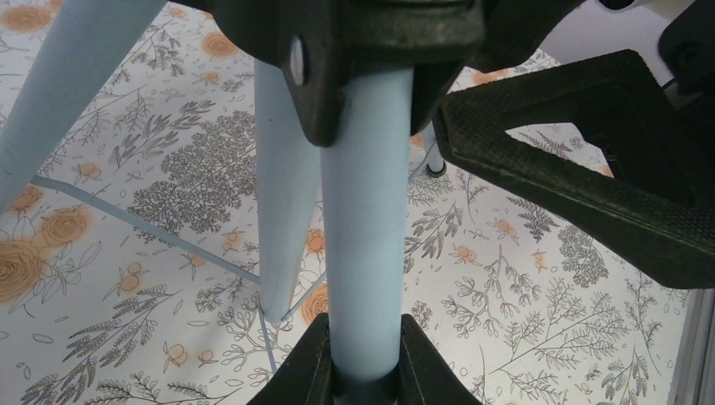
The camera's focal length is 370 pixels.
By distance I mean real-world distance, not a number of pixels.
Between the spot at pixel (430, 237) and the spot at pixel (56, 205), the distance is 12 inches.
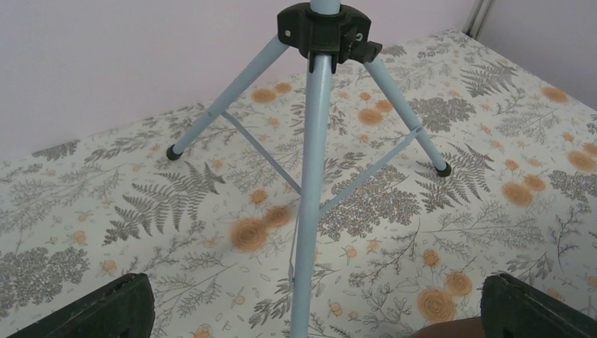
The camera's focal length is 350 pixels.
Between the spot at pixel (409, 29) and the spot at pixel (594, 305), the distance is 22 inches.
